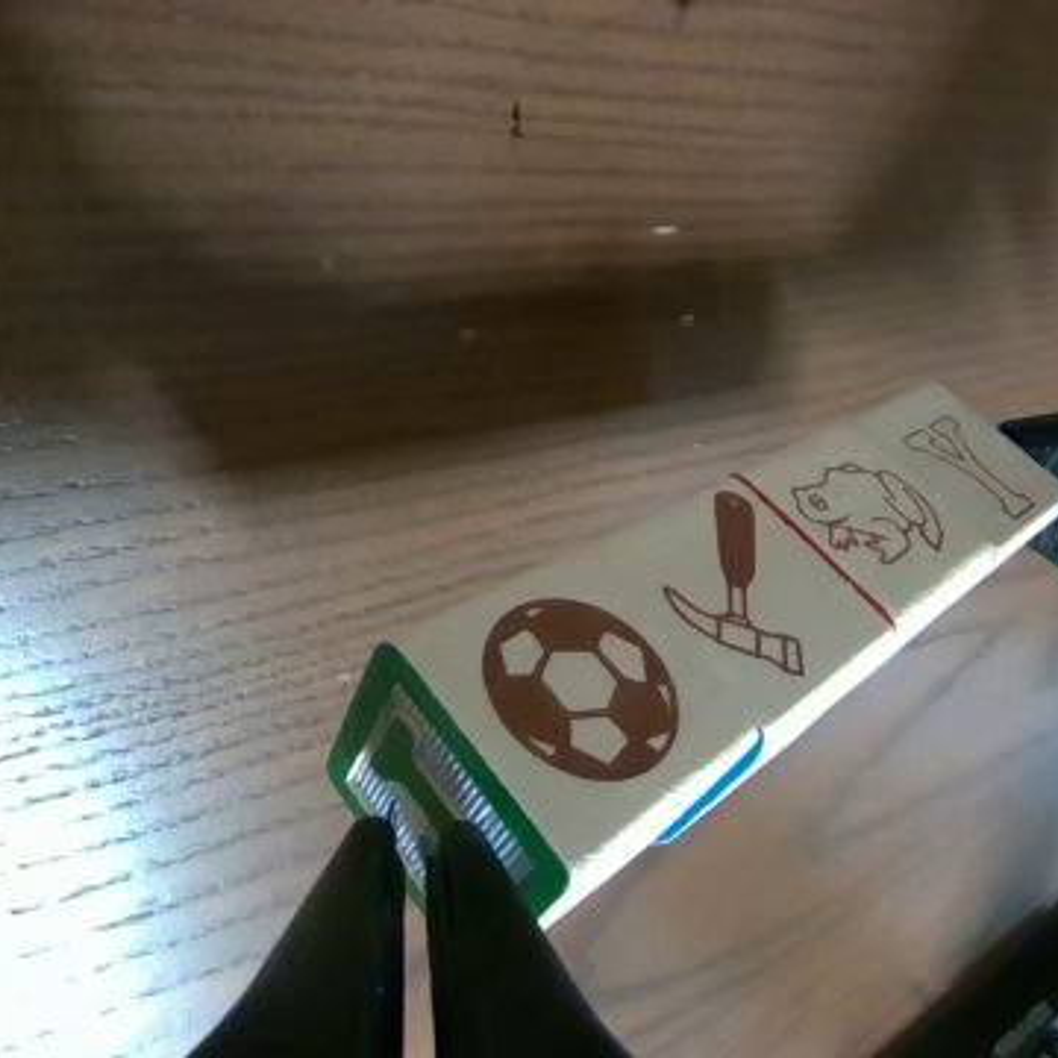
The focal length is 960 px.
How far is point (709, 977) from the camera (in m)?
0.27
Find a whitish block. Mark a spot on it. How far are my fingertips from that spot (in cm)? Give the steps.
Where the fingertips would meet: at (408, 869), depth ~ 9.5 cm
Whitish block: at (577, 706), depth ~ 9.5 cm
Forward = object depth - fingertip depth = 9.5 - 9.5 = 0.0 cm
Right of the fingertips ~ 1.7 cm
Down from the fingertips ~ -1.6 cm
Distance = sqrt(forward**2 + right**2 + down**2) = sqrt(0.0**2 + 1.7**2 + (-1.6)**2) = 2.3 cm
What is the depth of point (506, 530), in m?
0.17
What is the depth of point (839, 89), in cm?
17.9
